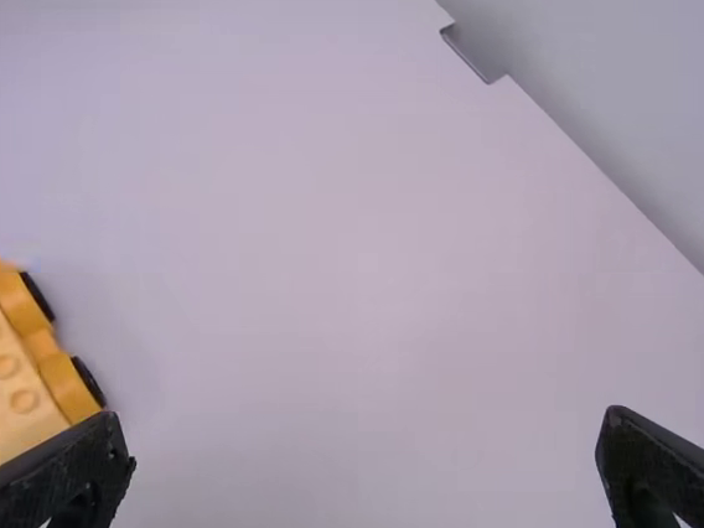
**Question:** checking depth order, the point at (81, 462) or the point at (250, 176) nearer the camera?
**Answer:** The point at (81, 462).

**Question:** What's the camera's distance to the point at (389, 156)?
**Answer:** 13.5 inches.

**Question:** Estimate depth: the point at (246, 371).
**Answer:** 10.1 inches.

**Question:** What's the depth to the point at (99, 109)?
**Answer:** 11.4 inches.

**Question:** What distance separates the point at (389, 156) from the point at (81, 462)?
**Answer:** 11.5 inches.

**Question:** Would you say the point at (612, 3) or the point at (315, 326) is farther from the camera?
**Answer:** The point at (612, 3).

